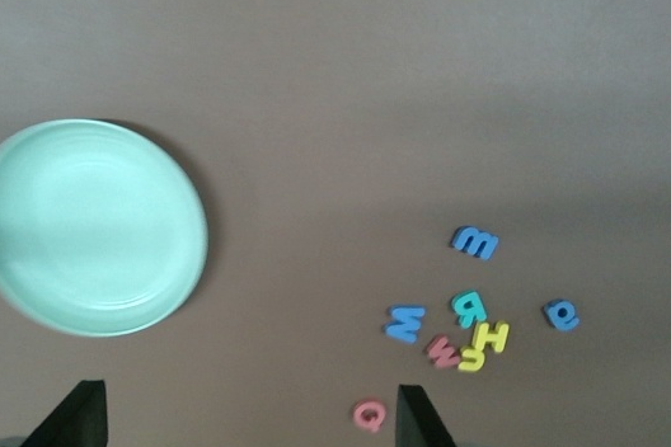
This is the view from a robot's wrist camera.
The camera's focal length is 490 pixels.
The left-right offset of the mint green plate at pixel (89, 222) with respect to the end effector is 16.6 centimeters left.
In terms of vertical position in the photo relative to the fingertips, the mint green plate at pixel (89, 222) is further up.
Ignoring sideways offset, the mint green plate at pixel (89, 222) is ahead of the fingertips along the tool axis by 28.6 centimeters.
